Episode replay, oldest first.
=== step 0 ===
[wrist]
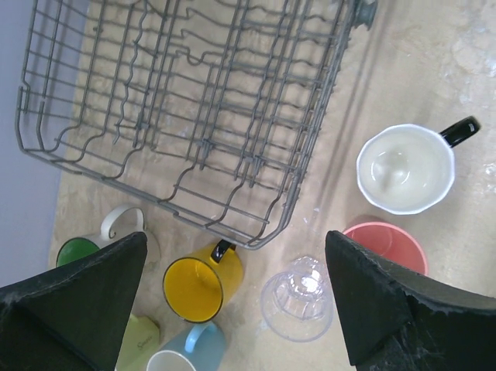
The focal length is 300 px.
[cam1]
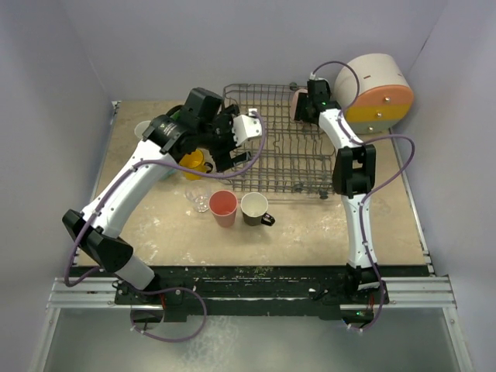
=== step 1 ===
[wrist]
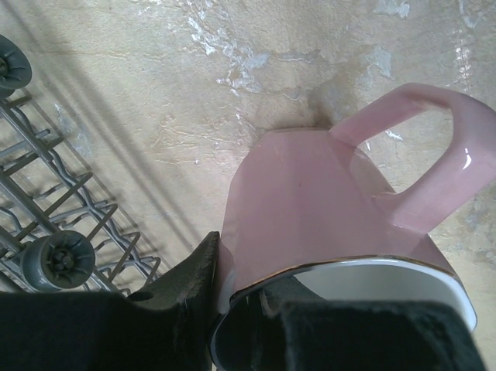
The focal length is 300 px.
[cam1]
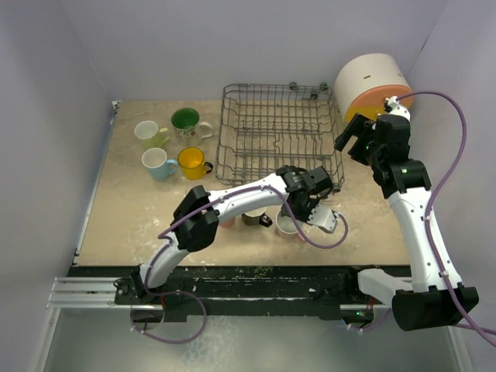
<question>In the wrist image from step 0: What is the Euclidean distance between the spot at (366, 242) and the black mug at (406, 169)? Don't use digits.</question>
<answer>eleven centimetres</answer>
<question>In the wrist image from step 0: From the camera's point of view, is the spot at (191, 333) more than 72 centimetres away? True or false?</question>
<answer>false</answer>
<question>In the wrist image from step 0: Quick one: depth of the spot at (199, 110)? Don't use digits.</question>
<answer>forty-five centimetres</answer>
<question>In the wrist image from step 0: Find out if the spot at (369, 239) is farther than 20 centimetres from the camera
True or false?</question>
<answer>true</answer>
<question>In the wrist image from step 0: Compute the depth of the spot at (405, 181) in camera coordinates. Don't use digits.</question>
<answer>thirty-eight centimetres</answer>
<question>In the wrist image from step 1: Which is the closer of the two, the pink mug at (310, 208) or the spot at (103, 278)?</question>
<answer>the pink mug at (310, 208)</answer>
